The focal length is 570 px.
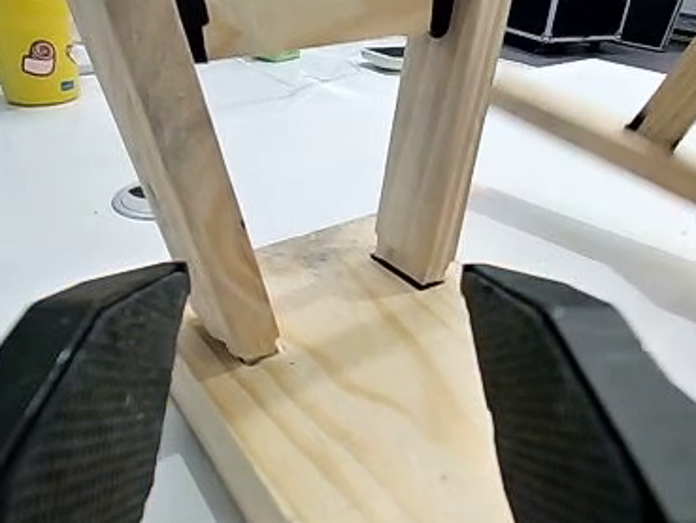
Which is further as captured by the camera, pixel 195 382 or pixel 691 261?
pixel 691 261

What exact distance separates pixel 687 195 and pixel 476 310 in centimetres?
25.3

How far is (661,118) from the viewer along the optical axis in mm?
297

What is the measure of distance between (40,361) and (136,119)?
0.357 ft

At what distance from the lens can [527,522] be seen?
0.254 feet

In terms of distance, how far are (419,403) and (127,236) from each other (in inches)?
7.93

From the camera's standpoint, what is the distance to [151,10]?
0.464 ft

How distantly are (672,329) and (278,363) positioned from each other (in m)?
0.186

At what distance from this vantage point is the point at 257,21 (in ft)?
0.557

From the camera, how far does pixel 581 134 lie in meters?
0.314

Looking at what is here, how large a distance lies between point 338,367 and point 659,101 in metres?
0.222

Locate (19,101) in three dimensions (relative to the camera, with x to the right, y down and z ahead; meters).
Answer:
(-0.313, -0.153, 0.524)

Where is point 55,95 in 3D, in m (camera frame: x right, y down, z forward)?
(-0.282, -0.160, 0.530)

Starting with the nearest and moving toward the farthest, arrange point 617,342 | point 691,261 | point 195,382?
point 617,342, point 195,382, point 691,261

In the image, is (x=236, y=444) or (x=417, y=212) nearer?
(x=236, y=444)

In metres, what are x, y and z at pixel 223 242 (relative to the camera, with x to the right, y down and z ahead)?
(-0.039, -0.006, 0.178)

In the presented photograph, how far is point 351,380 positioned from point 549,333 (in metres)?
0.131

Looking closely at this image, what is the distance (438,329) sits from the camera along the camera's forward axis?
0.725 ft

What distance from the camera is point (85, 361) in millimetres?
64

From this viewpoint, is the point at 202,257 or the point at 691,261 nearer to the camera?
the point at 202,257

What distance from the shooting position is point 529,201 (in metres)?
0.384

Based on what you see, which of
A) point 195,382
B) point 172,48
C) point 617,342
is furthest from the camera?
point 195,382

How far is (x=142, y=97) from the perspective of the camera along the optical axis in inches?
5.83
